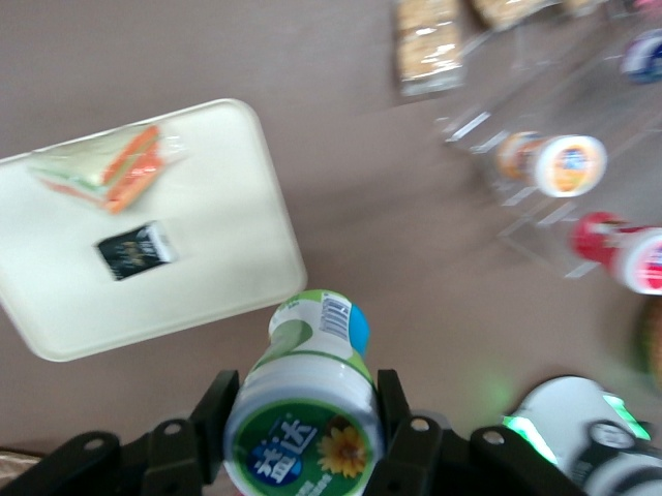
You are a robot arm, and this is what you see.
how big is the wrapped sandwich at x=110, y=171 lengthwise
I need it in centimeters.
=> 14.9
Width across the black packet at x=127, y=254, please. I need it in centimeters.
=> 4.9
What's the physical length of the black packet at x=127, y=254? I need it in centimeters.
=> 7.6
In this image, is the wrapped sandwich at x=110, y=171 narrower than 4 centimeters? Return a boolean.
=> false
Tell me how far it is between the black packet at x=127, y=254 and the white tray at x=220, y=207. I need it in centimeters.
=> 12.5
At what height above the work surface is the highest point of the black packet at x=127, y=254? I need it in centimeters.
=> 2.9
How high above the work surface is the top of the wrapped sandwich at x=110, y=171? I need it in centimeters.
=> 3.9
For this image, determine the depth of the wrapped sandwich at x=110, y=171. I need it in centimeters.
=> 44.0
